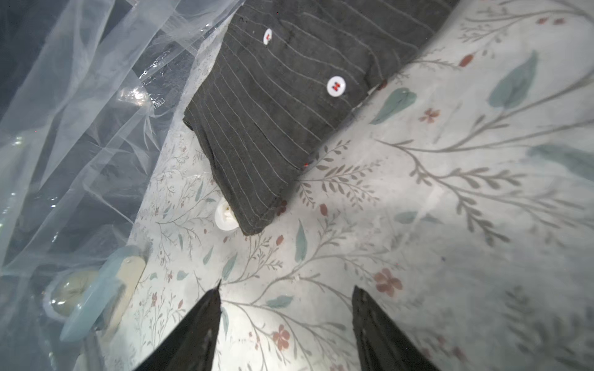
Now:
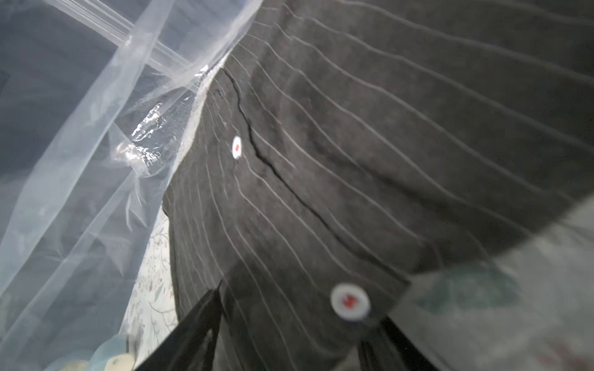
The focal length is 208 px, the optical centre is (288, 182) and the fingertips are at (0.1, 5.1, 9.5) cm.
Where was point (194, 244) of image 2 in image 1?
[231, 107]
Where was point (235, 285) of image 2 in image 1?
[268, 110]
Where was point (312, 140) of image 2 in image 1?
[320, 13]
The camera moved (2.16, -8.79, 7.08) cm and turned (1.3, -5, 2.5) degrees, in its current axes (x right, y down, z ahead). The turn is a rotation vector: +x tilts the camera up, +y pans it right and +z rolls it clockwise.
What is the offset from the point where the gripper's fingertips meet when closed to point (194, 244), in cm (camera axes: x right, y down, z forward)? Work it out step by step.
Match in image 1: (231, 107)
Lens distortion: small, but non-square pixels can throw off triangulation
Estimated depth ~ 14.1 cm
Right of the camera ~ -6.3 cm
Down from the camera ~ 3.9 cm
From the fingertips = (right, down, depth) - fingertips = (-6.3, 3.9, 14.1) - (0.1, 5.1, 9.5) = (-6.4, -1.2, 4.6) cm
Would the fingertips close on that exact spot? no
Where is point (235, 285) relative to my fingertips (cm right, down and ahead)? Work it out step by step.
Match in image 1: (268, 110)
Lens distortion: small, but non-square pixels can throw off triangulation
Estimated depth ~ 10.4 cm
Right of the camera ~ -2.6 cm
Down from the camera ~ 4.8 cm
From the fingertips = (right, down, depth) - fingertips = (-2.6, 4.8, 10.4) - (0.1, 5.1, 9.5) = (-2.7, -0.3, 0.9) cm
Would the fingertips close on that exact spot? maybe
